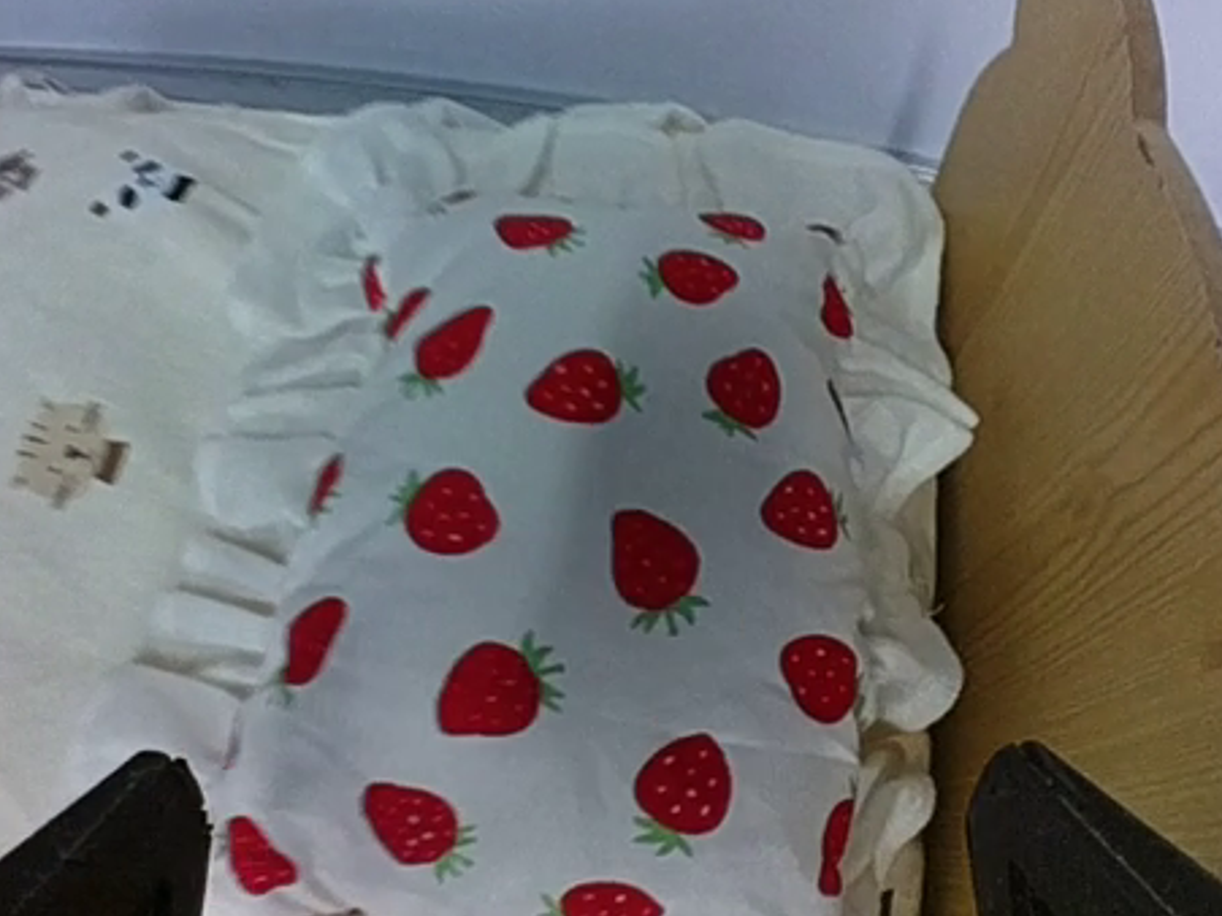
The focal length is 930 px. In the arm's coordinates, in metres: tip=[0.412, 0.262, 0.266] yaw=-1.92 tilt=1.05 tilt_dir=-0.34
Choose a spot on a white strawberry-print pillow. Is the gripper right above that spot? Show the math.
White strawberry-print pillow: pixel (551, 714)
Where the gripper would land: (599, 835)
Offset right in the image ≈ -0.008 m
Offset up in the image ≈ 0.021 m
Image right, in the arm's axes = (cos(yaw), sin(yaw)) = (cos(-1.92), sin(-1.92)) = (-0.342, -0.940)
Image up, in the arm's axes = (-sin(yaw), cos(yaw)) = (0.940, -0.342)
Move = offset right × image right + offset up × image up = -0.008 × (-0.342, -0.940) + 0.021 × (0.940, -0.342) = (0.022, 0.000) m
New position = tip + move = (0.412, 0.262) + (0.022, 0.000) = (0.434, 0.262) m
Length of the move = √(0.022² + 0.000²) = 0.022 m
Lined up (within 0.02 m)? 0.022 ≥ 0.02, so no
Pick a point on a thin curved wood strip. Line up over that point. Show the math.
Thin curved wood strip: pixel (1117, 567)
Where the gripper would land: (599, 835)
Offset right in the image ≈ 0.097 m
Offset up in the image ≈ 0.038 m
Image right, in the arm's axes = (cos(yaw), sin(yaw)) = (cos(-1.92), sin(-1.92)) = (-0.342, -0.940)
Image up, in the arm's axes = (-sin(yaw), cos(yaw)) = (0.940, -0.342)
Move = offset right × image right + offset up × image up = 0.097 × (-0.342, -0.940) + 0.038 × (0.940, -0.342) = (0.003, -0.104) m
New position = tip + move = (0.412, 0.262) + (0.003, -0.104) = (0.415, 0.158) m
Length of the move = √(0.003² + (-0.104)²) = 0.104 m
Lined up before moving (within 0.02 m)? 0.104 ≥ 0.02, so no
